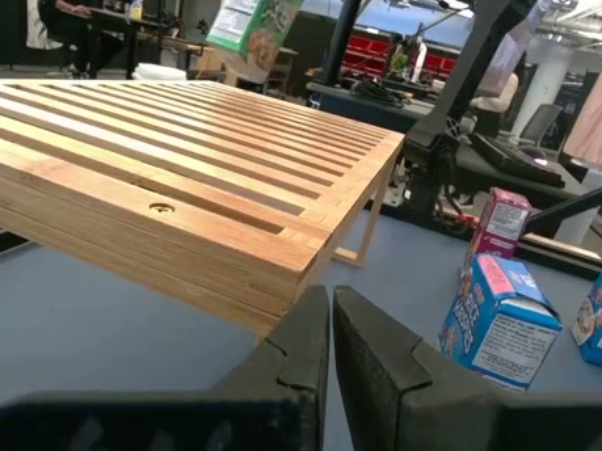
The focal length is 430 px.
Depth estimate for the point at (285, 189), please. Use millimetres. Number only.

202

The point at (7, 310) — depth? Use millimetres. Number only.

321

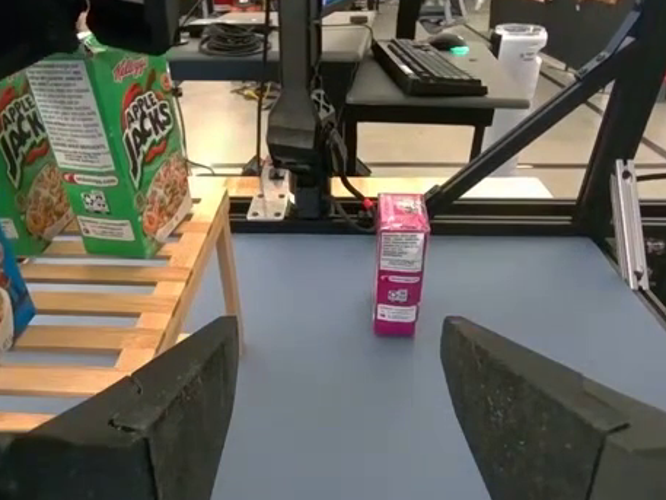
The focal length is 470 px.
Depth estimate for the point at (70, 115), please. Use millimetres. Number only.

225

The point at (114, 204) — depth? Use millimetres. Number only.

251

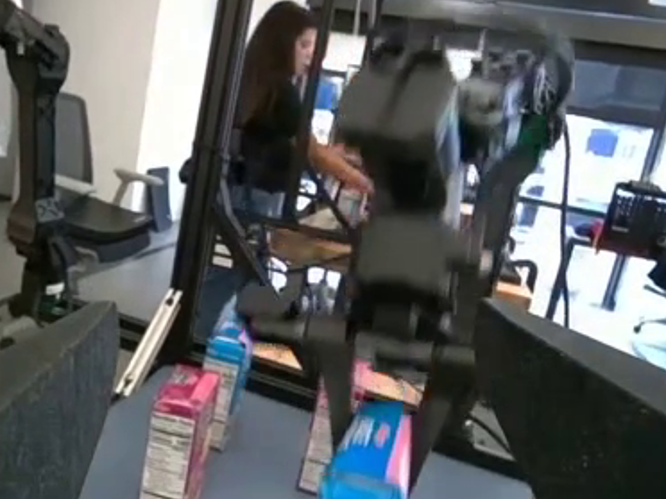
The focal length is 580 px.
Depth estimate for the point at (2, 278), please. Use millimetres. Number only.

2995

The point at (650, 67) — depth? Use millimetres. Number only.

3927

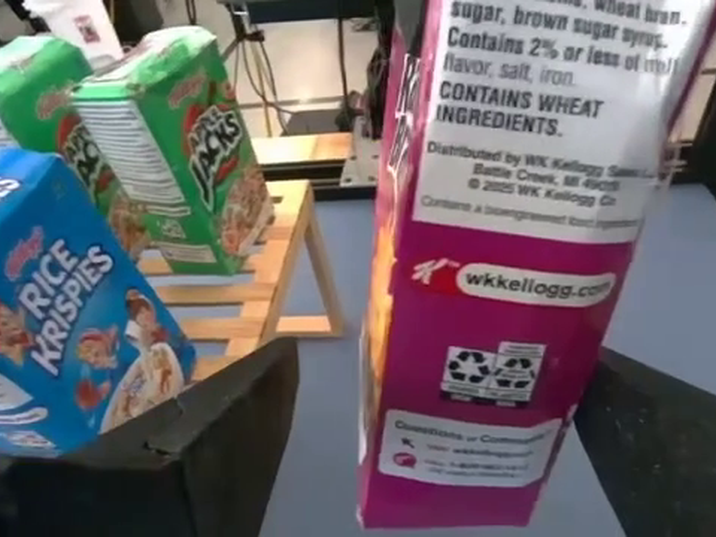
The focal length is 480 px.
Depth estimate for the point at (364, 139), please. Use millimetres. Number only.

693

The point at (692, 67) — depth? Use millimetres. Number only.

62

